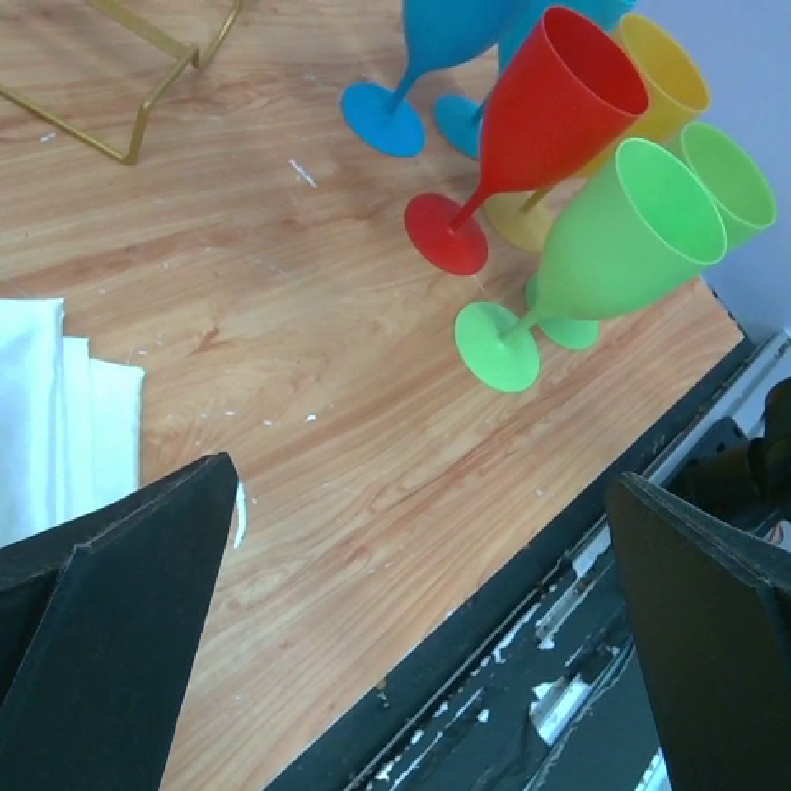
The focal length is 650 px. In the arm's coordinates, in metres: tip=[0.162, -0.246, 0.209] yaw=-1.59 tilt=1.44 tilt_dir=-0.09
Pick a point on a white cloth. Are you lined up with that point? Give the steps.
White cloth: pixel (0, 424)
Going straight down, the gripper lands at: (215, 632)
Offset right in the image ≈ -0.109 m
Offset up in the image ≈ 0.067 m
Image right, in the arm's axes = (cos(yaw), sin(yaw)) = (cos(-1.59), sin(-1.59)) = (-0.019, -1.000)
Image up, in the arm's axes = (-sin(yaw), cos(yaw)) = (1.000, -0.019)
Move = offset right × image right + offset up × image up = -0.109 × (-0.019, -1.000) + 0.067 × (1.000, -0.019) = (0.069, 0.108) m
Target = tip + move = (0.162, -0.246) + (0.069, 0.108) = (0.231, -0.138) m
Distance to move = √(0.069² + 0.108²) = 0.128 m
Lined up (within 0.02 m)? 0.128 ≥ 0.02, so no
